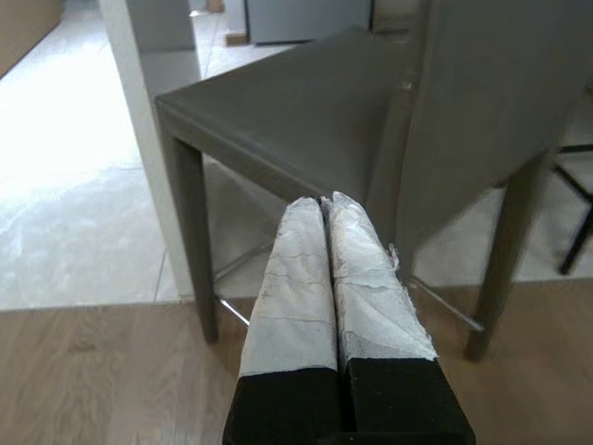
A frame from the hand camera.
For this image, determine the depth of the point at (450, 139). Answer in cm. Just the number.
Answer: 40
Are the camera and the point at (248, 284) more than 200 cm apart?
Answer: Nope.
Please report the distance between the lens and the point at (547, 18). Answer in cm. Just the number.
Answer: 41
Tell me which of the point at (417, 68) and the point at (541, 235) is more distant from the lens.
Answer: point at (541, 235)
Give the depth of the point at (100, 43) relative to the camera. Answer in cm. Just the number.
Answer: 255
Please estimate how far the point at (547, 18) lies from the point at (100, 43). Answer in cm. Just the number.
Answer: 263
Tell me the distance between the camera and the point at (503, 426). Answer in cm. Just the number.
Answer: 88
